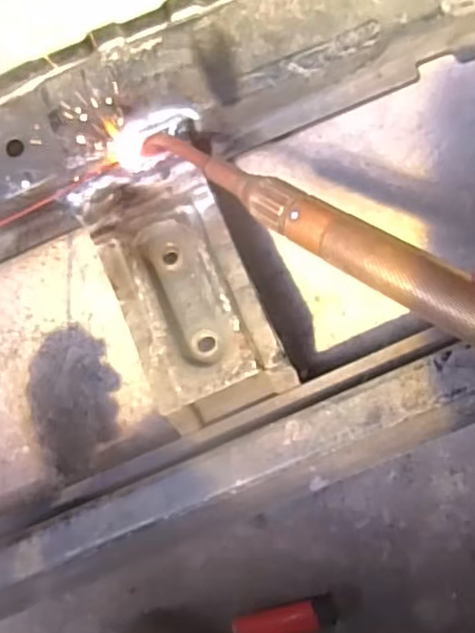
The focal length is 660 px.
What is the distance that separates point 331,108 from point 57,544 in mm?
376

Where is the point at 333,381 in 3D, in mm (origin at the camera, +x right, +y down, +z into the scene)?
(67, 45, 462)

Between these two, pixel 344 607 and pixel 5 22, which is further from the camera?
pixel 5 22

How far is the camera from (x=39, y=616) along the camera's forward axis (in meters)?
0.537

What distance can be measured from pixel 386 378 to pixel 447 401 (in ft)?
0.134

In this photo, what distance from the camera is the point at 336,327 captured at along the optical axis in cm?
53.0

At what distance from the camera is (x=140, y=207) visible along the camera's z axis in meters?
0.473

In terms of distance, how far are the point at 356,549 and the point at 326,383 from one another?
0.488 feet

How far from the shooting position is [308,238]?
334 millimetres

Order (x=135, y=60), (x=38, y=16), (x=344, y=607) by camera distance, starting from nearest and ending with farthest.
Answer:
(x=135, y=60) → (x=344, y=607) → (x=38, y=16)

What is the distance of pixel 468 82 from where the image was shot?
21.15 inches

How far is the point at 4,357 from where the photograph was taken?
557 millimetres

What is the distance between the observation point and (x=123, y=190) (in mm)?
465

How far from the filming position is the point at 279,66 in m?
0.462

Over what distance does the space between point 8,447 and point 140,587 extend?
0.525ft

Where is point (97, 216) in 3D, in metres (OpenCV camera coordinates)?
(-0.100, -0.071, 0.473)

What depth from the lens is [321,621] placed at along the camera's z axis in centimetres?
50.9

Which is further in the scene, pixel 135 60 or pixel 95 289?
pixel 95 289

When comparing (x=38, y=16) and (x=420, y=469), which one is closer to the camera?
(x=420, y=469)

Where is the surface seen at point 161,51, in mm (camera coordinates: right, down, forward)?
(-52, -183, 465)

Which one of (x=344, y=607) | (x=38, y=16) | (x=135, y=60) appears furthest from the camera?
(x=38, y=16)

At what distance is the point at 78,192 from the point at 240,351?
158mm

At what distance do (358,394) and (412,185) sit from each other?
0.630 ft
